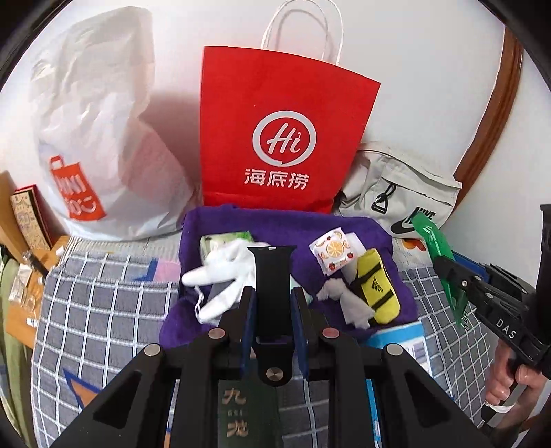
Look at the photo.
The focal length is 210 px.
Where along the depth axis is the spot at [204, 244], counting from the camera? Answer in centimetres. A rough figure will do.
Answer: 28 centimetres.
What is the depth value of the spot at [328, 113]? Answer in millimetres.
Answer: 231 millimetres.
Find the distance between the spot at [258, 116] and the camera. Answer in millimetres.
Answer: 231 millimetres.
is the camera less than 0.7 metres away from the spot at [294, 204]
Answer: Yes.
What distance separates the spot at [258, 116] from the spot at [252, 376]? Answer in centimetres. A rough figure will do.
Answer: 28 centimetres.
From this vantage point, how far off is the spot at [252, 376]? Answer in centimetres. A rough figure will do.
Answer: 16 centimetres.
